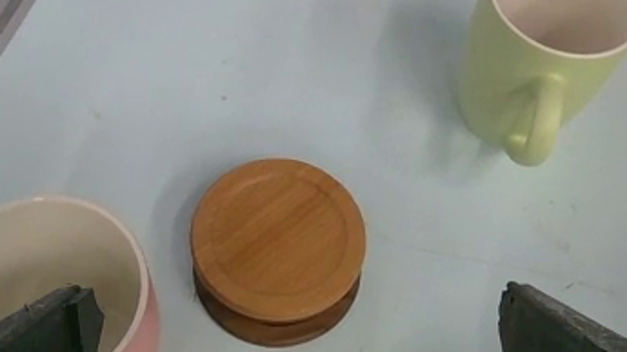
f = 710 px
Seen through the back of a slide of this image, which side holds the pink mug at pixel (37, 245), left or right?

right

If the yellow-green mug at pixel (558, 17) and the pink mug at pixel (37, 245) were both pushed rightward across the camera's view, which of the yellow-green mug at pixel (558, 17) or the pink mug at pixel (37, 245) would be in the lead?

the yellow-green mug

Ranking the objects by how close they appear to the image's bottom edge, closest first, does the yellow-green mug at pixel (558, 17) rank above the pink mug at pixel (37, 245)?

no

